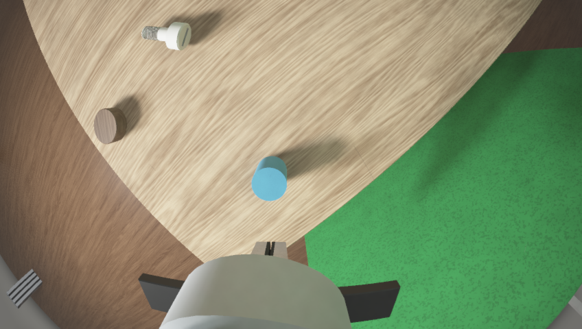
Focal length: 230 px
Give the 3D distance separating the cylinder seen at (270, 179) and the bolt seen at (171, 35). Use cm. A rough figure will do.
=> 18
Need depth of point (311, 144) from the camera. Use cm. A rough figure will do.
=> 25
Give the depth of point (281, 230) relative to the camera. Use cm. A rough figure will do.
=> 28
